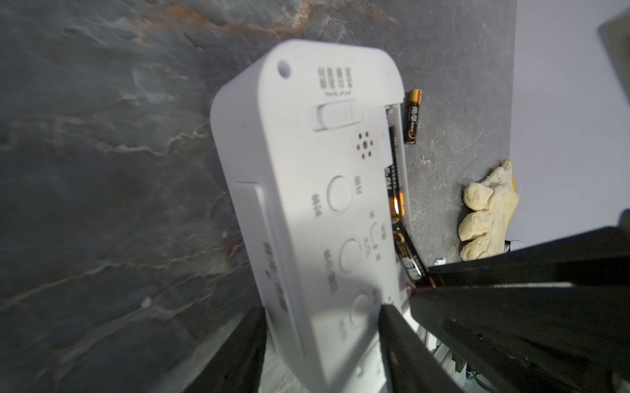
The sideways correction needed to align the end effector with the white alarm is 0.4 cm to the left.
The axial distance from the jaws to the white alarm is 0.6 cm.
